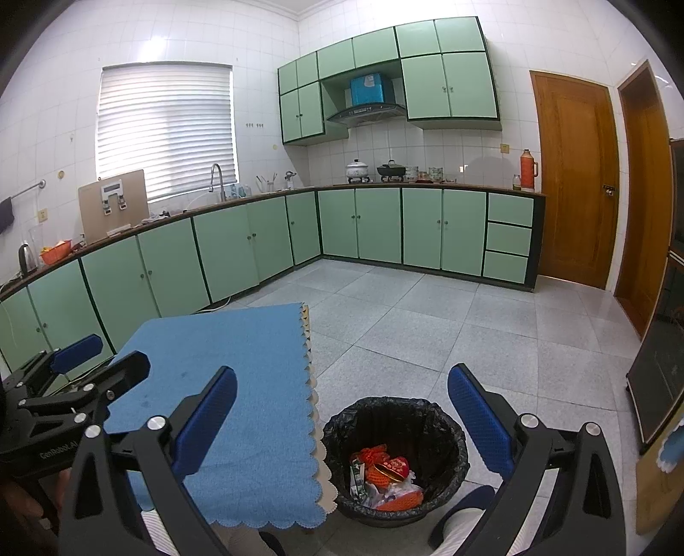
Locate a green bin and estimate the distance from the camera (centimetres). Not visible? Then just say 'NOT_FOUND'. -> NOT_FOUND
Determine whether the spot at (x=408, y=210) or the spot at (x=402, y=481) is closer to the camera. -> The spot at (x=402, y=481).
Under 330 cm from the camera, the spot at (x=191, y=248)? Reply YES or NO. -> YES.
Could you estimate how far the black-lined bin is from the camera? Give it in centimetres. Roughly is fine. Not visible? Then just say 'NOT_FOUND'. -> 62 cm from the camera.
